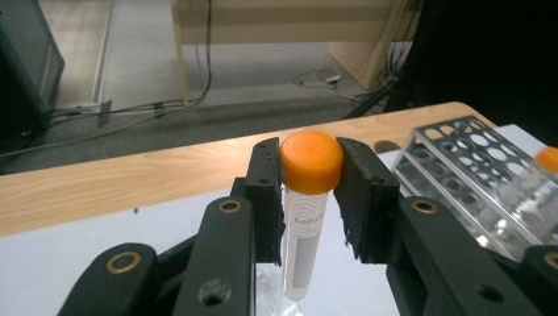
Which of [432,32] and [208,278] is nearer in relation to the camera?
[208,278]

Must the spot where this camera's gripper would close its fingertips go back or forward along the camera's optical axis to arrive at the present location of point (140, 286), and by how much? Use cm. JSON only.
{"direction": "back", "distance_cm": 6.2}

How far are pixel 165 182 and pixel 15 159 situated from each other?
1.252 m

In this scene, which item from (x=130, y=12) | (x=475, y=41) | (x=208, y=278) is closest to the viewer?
(x=208, y=278)

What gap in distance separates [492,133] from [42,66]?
1.685 meters

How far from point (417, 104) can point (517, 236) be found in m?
1.311

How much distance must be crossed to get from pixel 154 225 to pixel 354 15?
1.531 m

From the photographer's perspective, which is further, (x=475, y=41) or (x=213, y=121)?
(x=213, y=121)

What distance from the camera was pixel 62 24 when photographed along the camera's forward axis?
6.939 ft

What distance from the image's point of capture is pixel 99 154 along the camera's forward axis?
1236 millimetres

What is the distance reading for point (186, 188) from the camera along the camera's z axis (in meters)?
0.339

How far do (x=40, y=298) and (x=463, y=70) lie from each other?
145.0 cm

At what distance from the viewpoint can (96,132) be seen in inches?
52.57

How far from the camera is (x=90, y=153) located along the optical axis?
123.3 cm

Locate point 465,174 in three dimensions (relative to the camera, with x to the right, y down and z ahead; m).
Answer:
(0.181, 0.016, 0.275)

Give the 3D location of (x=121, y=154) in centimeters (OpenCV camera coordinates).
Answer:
(-69.2, -1.5, 125.3)

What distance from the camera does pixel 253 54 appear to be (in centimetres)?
211.3

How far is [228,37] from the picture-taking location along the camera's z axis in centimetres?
138.4

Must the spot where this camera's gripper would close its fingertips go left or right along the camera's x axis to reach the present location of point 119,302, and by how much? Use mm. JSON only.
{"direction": "left", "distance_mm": 36}

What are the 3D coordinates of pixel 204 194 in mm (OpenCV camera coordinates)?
(-81, 39, 311)

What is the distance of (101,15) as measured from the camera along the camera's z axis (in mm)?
2338

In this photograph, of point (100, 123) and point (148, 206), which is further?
point (100, 123)

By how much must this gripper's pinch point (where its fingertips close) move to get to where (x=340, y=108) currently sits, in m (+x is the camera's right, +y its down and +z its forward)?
(0.358, -0.299, 1.603)

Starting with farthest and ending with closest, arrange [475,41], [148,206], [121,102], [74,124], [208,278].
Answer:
[121,102], [74,124], [475,41], [148,206], [208,278]

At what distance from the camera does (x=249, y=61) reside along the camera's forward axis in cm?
202.5

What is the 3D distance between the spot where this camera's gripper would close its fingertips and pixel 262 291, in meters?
0.176

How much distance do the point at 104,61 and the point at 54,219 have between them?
1885 millimetres
